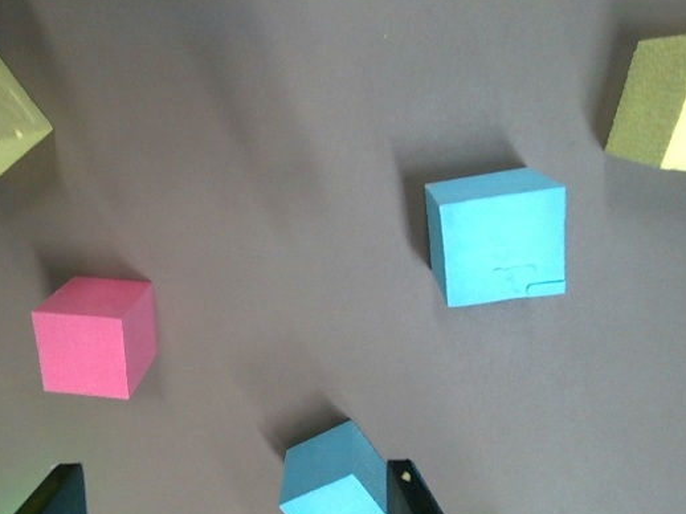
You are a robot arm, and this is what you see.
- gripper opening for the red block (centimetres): 8
